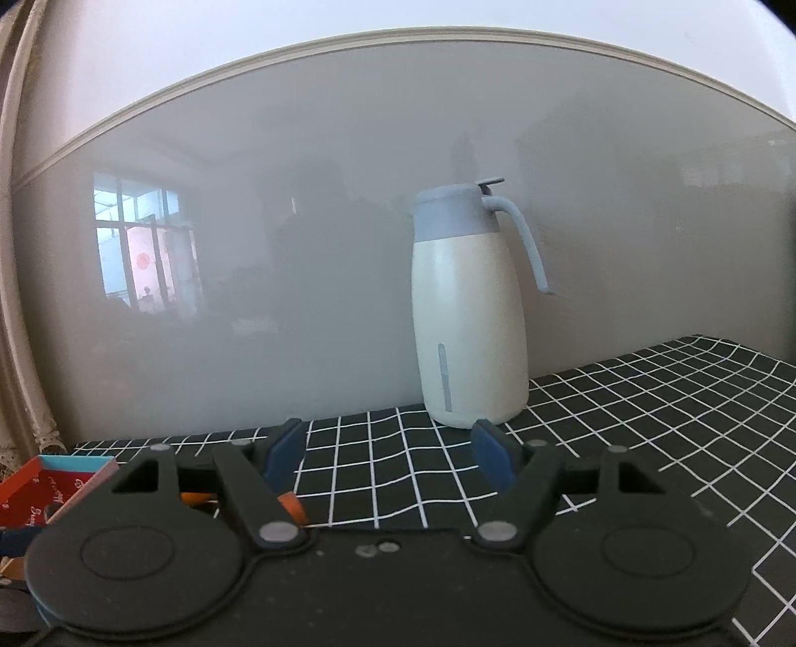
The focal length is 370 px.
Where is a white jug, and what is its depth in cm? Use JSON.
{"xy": [470, 329], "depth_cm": 37.2}
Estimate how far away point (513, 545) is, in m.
0.052
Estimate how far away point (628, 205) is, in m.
0.483
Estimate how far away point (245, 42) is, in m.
0.416
